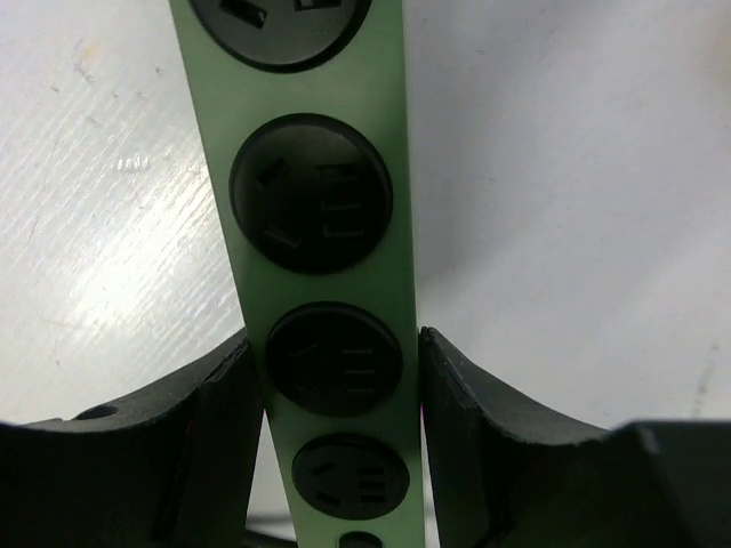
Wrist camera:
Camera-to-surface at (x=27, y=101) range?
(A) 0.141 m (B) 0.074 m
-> (A) 0.141 m
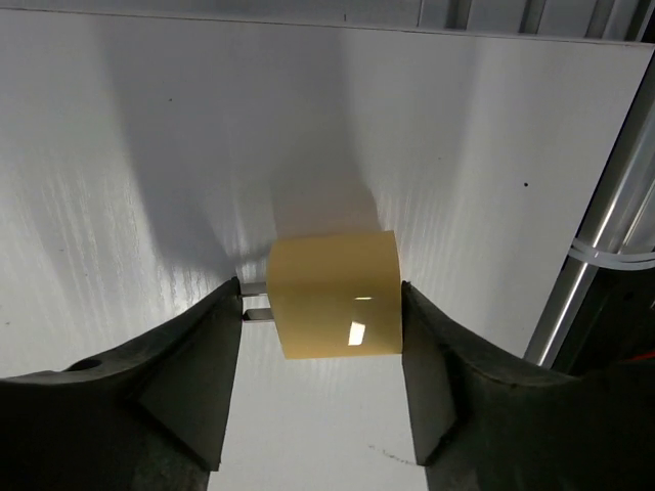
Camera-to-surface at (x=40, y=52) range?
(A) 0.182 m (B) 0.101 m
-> (B) 0.101 m
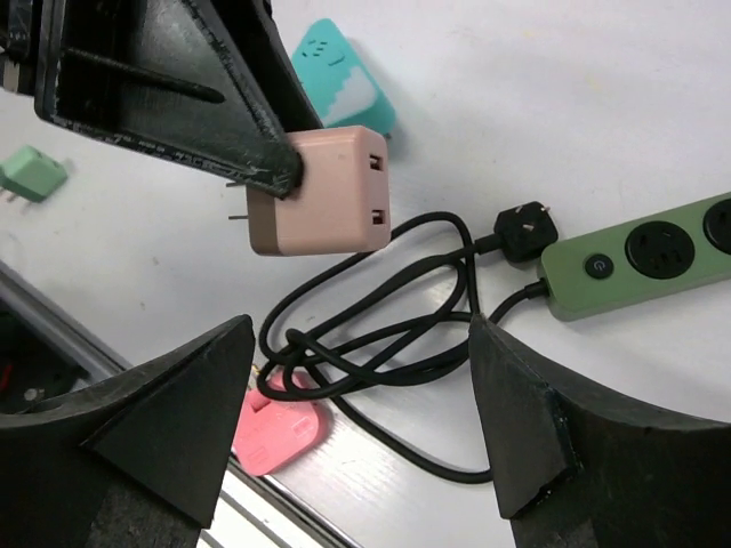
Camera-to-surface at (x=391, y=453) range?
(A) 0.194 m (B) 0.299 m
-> (B) 0.299 m
